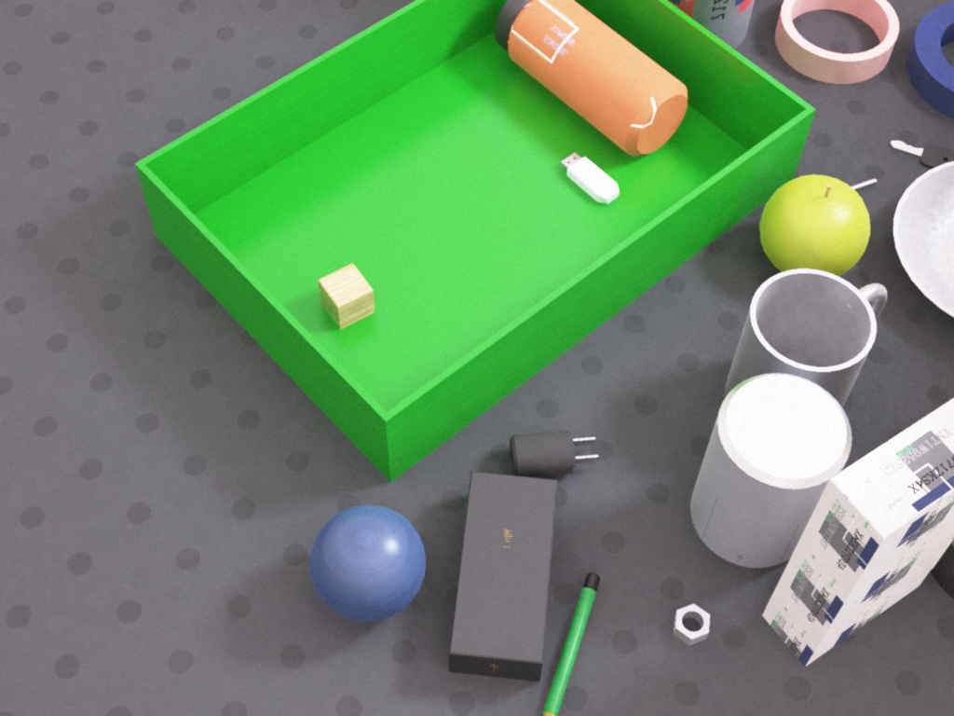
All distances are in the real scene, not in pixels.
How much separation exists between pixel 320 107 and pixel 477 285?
180 millimetres

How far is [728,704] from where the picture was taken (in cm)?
76.9

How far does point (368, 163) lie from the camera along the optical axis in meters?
0.984

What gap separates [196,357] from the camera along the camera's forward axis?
0.892 meters

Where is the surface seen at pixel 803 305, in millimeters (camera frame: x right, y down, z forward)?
(207, -33, 853)

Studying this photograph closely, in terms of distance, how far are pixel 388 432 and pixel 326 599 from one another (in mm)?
104

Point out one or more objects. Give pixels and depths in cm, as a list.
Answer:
- key [926,154]: 99.9 cm
- plug [591,178]: 96.7 cm

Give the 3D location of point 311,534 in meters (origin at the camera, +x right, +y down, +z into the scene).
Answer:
(-0.101, 0.108, 0.823)

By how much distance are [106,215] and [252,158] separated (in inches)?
4.37

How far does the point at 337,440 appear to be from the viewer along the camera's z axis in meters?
0.859

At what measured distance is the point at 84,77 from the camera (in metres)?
1.031

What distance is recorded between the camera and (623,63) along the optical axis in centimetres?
95.8

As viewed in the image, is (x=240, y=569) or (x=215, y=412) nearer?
(x=240, y=569)

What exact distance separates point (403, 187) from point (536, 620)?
13.92 inches

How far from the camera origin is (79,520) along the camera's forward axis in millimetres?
825

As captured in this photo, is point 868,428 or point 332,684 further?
point 868,428

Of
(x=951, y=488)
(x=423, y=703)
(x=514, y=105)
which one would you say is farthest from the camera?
(x=514, y=105)

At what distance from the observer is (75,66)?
103.8 cm
